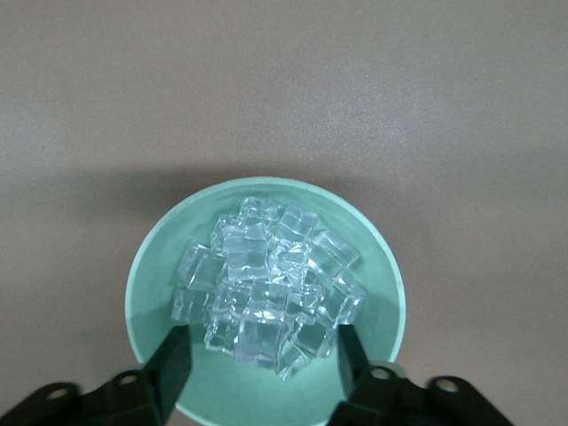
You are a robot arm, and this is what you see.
Q1. Where's the pale green bowl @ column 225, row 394 relative to you, gripper frame, all three ways?
a. right: 23 millimeters / up: 44 millimeters / forward: 23 millimeters
b. right: 23 millimeters / down: 44 millimeters / forward: 23 millimeters
c. left: 23 millimeters / up: 44 millimeters / forward: 23 millimeters
d. left: 23 millimeters / down: 44 millimeters / forward: 23 millimeters
A1. d.

Q2. Where's the ice @ column 190, row 310 relative to you, gripper frame, all three ways?
a. left: 42 millimeters / up: 3 millimeters / forward: 29 millimeters
b. right: 42 millimeters / up: 3 millimeters / forward: 29 millimeters
A2. a.

